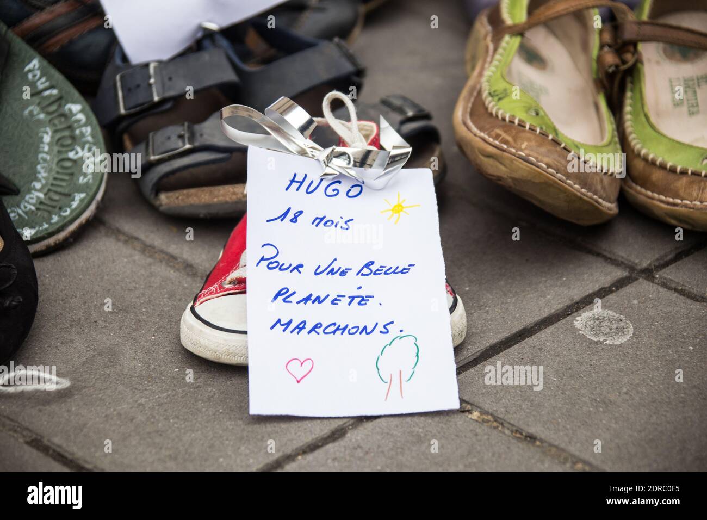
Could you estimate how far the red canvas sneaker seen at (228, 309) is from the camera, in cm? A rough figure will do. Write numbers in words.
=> Fifty-five centimetres
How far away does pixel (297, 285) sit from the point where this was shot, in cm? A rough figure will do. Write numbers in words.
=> Fifty-four centimetres
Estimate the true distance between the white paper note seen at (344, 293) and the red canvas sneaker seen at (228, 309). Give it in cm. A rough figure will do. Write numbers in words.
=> Six centimetres
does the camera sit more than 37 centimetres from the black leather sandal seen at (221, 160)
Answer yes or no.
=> Yes
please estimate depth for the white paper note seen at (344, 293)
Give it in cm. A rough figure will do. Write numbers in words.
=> Fifty-four centimetres
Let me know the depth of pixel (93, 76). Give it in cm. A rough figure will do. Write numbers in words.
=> Seventy-four centimetres
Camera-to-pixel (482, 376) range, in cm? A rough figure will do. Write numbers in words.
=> Fifty-six centimetres
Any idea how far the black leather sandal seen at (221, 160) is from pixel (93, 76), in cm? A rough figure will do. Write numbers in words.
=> Fourteen centimetres
